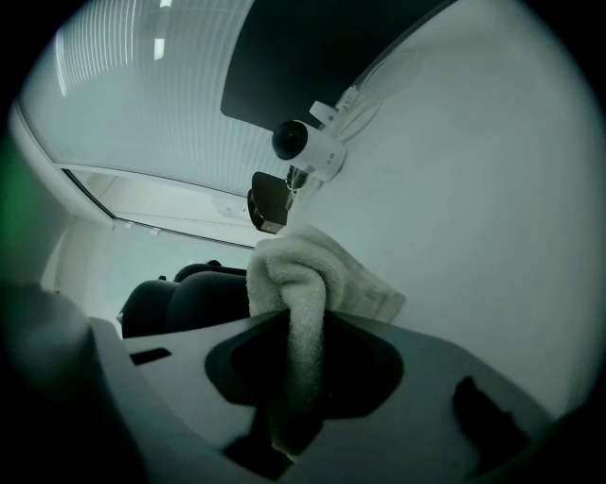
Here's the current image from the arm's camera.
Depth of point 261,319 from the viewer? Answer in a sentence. The distance between the lens and point 261,319 is 3.1 in.
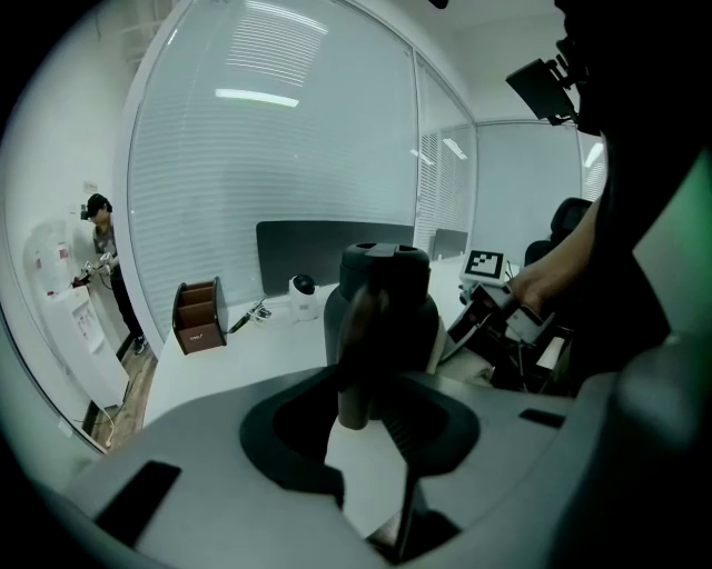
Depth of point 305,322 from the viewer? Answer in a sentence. The distance between the lens and point 305,322 is 16.6 in.
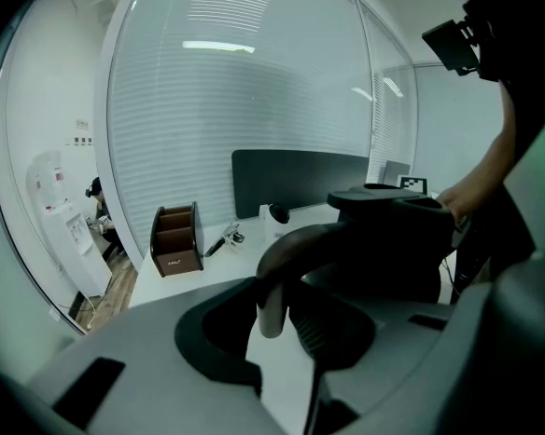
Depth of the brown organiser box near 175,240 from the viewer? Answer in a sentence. The distance between the lens and the brown organiser box near 175,240 is 11.6 in.
